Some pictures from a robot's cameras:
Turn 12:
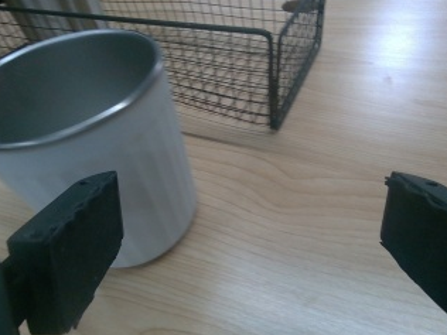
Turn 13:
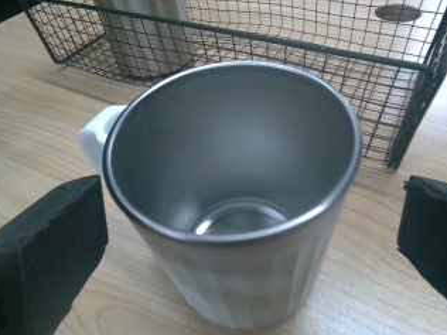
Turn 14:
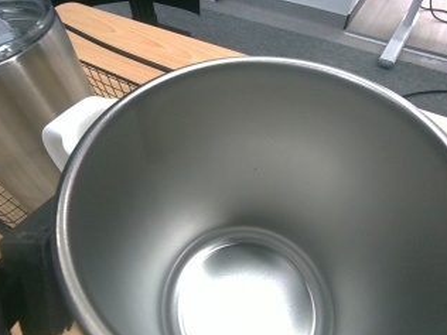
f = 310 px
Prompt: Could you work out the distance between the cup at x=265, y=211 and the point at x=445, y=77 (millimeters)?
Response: 1632

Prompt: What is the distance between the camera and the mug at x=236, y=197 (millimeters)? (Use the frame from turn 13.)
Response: 183

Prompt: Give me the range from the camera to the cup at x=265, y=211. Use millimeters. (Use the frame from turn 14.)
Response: 118

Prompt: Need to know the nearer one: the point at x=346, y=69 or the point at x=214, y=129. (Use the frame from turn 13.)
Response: point at x=214, y=129

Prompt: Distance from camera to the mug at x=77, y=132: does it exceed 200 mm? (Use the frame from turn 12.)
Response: No.

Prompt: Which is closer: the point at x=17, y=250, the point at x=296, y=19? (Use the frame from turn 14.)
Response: point at x=17, y=250

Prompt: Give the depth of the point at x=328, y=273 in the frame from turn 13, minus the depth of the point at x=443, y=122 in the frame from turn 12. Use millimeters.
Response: -56

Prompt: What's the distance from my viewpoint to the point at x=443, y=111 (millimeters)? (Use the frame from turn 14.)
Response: 1269

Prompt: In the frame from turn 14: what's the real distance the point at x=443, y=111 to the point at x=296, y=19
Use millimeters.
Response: 868

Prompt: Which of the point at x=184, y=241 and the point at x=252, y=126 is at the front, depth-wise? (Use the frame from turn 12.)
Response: point at x=184, y=241

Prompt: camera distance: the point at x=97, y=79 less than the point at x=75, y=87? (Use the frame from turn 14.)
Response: No.

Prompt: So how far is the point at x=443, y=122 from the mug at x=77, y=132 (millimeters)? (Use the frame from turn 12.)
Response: 247

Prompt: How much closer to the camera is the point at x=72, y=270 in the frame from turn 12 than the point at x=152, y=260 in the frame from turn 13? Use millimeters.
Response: 120

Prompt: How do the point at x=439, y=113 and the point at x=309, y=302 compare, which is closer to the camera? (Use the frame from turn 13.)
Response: point at x=309, y=302

